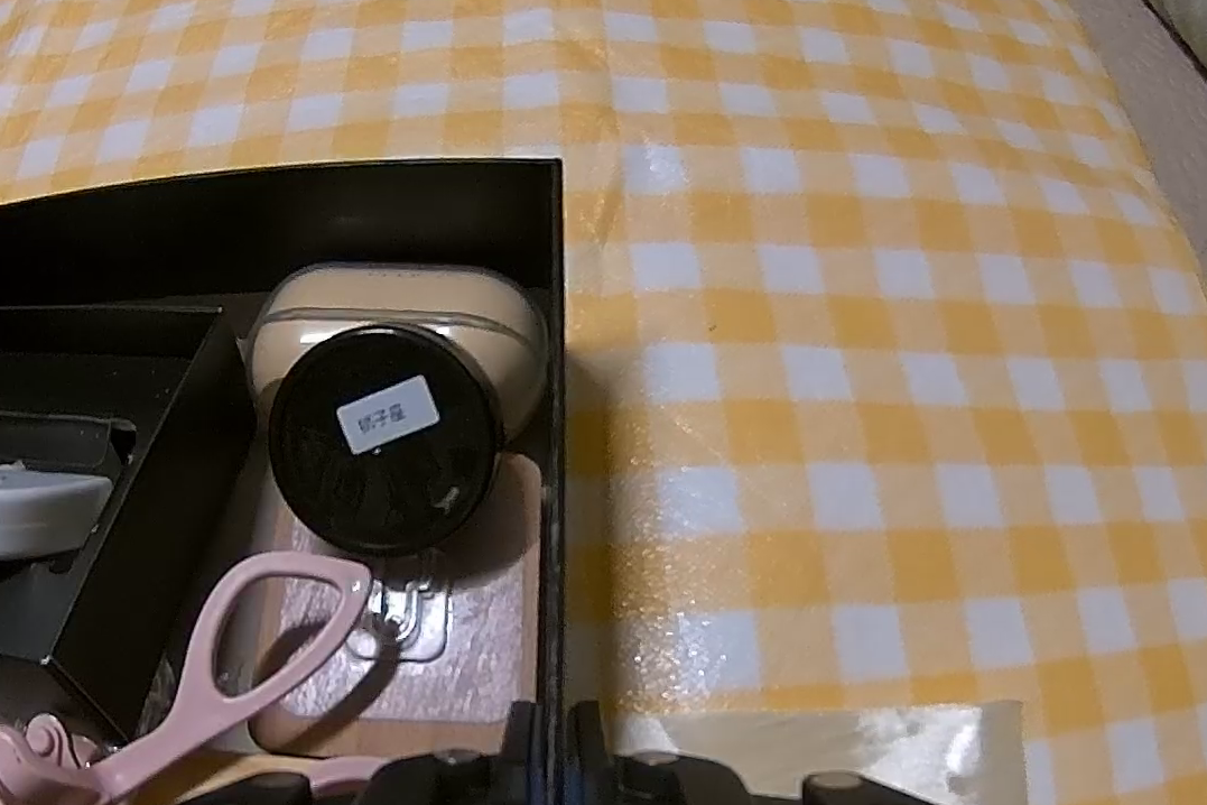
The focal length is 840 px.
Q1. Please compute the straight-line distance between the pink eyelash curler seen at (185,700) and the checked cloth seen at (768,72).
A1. 27.9 cm.

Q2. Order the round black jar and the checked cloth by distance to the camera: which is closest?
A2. The round black jar.

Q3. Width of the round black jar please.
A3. 4.8 cm.

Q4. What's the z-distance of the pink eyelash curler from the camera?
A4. 14.8 cm.

